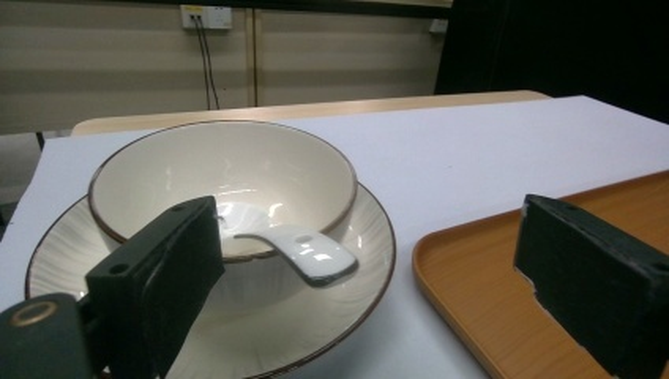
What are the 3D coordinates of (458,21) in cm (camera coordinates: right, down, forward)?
(45.8, -62.6, 126.4)

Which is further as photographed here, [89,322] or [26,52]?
[26,52]

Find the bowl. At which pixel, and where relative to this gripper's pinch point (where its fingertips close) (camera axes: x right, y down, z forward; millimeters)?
(220,166), offset (-77, -21, 87)

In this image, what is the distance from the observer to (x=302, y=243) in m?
0.110

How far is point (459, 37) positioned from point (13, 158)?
188.3cm

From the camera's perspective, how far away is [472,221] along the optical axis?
0.244 metres

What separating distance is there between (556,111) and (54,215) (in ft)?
2.067

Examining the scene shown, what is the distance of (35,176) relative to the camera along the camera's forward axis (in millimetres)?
267

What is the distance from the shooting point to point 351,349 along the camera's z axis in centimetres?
16.6

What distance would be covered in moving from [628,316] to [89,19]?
1.407m

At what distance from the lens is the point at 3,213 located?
3.770 feet

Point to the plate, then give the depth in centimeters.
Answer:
[371,229], 20.8 centimeters

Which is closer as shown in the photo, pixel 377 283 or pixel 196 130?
pixel 377 283

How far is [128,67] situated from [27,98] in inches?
12.55

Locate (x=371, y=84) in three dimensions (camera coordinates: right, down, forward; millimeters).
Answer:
(176, -505, 1640)

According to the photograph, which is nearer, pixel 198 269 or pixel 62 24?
pixel 198 269

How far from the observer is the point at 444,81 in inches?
54.98

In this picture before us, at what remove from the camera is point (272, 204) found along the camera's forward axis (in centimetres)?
20.7

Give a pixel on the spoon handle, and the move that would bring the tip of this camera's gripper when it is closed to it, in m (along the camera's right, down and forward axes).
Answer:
(311,256), offset (-0.017, 0.013, -0.010)

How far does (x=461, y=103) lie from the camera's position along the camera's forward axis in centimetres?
58.1
